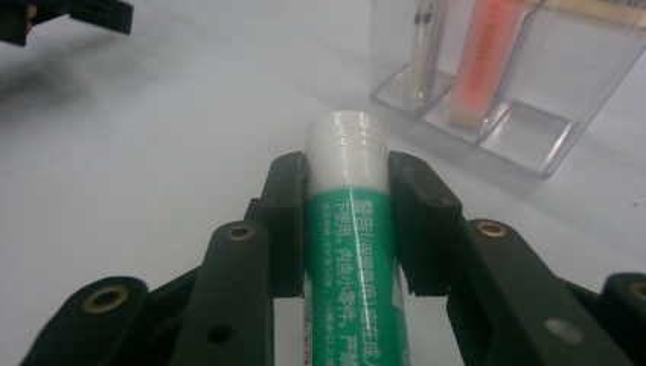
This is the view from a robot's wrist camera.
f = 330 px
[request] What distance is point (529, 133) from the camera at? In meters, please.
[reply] about 0.206 meters
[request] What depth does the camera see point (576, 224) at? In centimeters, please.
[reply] about 16.8 centimeters
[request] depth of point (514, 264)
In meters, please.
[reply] about 0.062 meters
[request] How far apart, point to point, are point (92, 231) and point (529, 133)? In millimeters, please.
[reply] about 268 millimeters
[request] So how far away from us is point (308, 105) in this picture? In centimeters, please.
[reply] about 24.3 centimeters
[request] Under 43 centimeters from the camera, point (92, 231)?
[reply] yes
